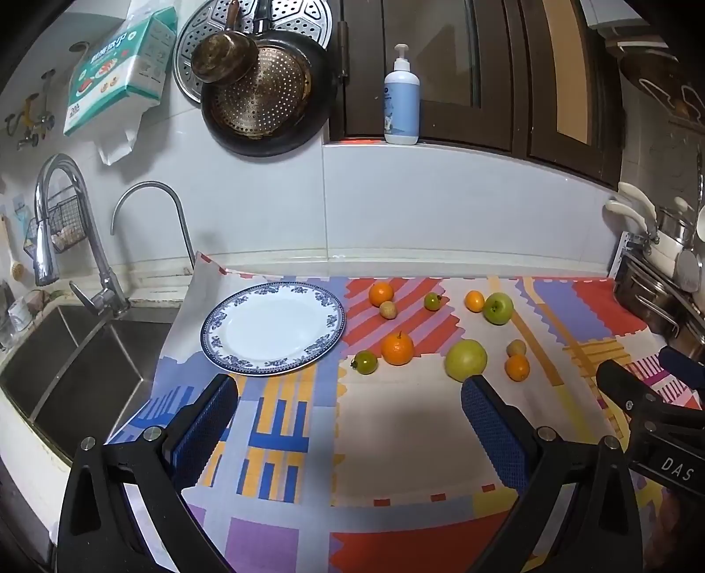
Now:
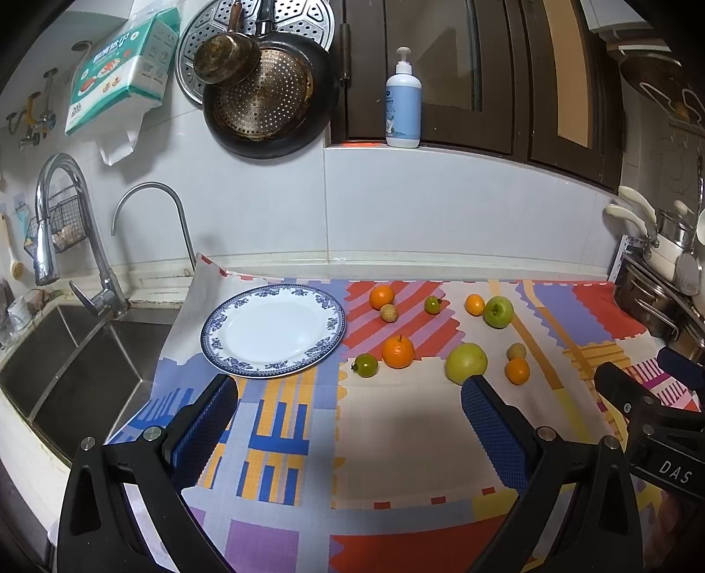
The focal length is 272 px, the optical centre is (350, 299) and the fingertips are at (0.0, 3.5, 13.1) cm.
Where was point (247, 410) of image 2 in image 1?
[247, 407]
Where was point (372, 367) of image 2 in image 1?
[372, 364]
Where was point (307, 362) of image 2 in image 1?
[306, 360]
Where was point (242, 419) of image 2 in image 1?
[242, 417]
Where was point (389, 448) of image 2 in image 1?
[389, 445]
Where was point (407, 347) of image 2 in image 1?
[407, 344]
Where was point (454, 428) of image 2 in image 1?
[454, 426]
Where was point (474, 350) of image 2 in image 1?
[474, 346]
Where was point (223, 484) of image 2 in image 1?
[223, 482]
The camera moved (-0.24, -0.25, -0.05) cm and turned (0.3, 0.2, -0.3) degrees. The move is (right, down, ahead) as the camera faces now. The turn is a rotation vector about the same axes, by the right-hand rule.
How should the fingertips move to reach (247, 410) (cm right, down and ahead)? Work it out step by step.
In image 1: (247, 407)
Lens distortion: too large to triangulate
Estimated depth ≈ 26.6 cm
Right of the camera ≈ -11.3 cm
Down from the camera ≈ 12.2 cm
From the fingertips = (right, down, depth) - fingertips = (-11.3, 12.2, 26.6) - (0.0, 3.5, 13.1) = (-11.3, 8.7, 13.5) cm
Is that point where the fingertips would close? no
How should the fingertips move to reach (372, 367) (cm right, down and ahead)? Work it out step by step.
In image 1: (372, 364)
Lens distortion: small
Corrected for the turn = (372, 364) rotated by (-0.3, -0.2, 0.3) degrees = (371, 366)
Parallax in x = 371 - 372 = -1 px, too small to triangulate
Estimated depth ≈ 31.1 cm
Right of the camera ≈ 2.6 cm
Down from the camera ≈ 8.0 cm
From the fingertips = (right, down, depth) - fingertips = (2.6, 8.0, 31.1) - (0.0, 3.5, 13.1) = (2.6, 4.5, 18.0) cm
Is that point where the fingertips would close? no
